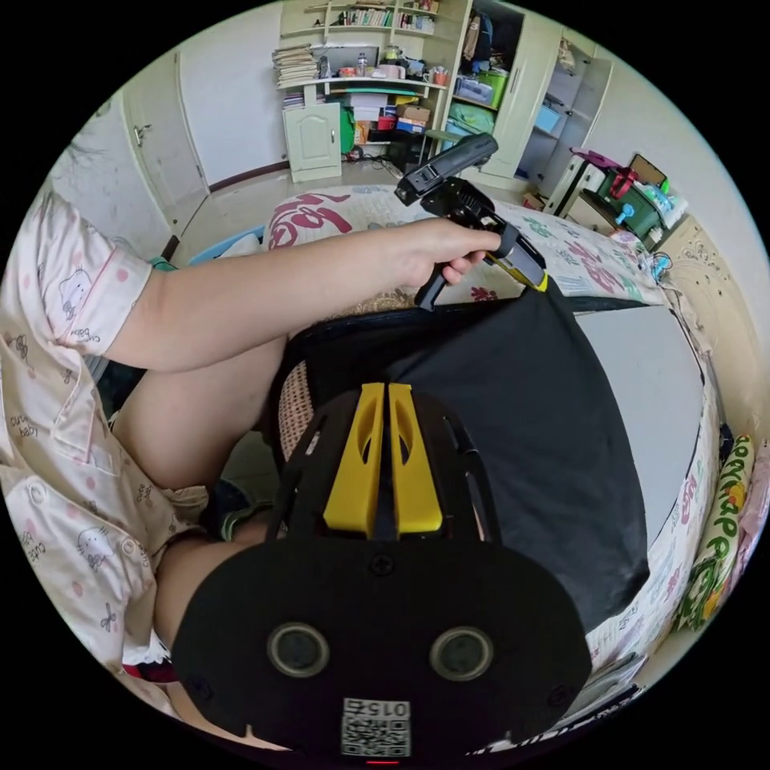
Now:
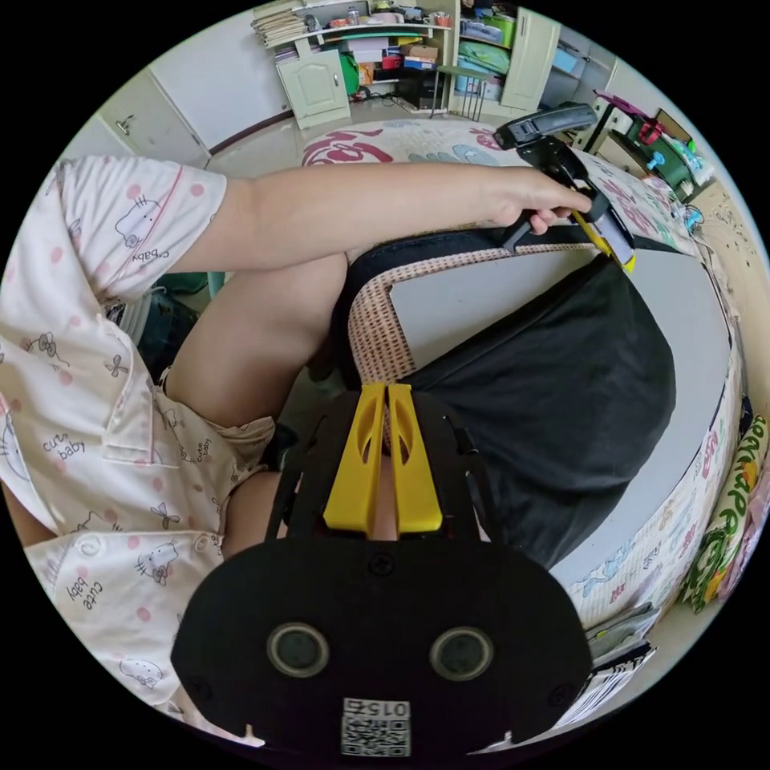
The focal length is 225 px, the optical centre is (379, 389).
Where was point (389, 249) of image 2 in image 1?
[323, 329]
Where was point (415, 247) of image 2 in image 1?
[350, 327]
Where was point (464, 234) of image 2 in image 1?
[405, 312]
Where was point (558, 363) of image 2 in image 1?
[500, 460]
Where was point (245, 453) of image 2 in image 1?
[179, 516]
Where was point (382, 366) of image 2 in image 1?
hidden
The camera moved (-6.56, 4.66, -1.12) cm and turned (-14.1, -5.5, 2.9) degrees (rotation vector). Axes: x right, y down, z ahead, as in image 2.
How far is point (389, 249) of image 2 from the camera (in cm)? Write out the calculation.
Match in image 1: (323, 329)
Lens distortion: too large to triangulate
Depth by eye ≈ 26.9 cm
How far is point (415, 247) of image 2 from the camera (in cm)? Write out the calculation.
Match in image 1: (350, 327)
Lens distortion: too large to triangulate
Depth by eye ≈ 26.7 cm
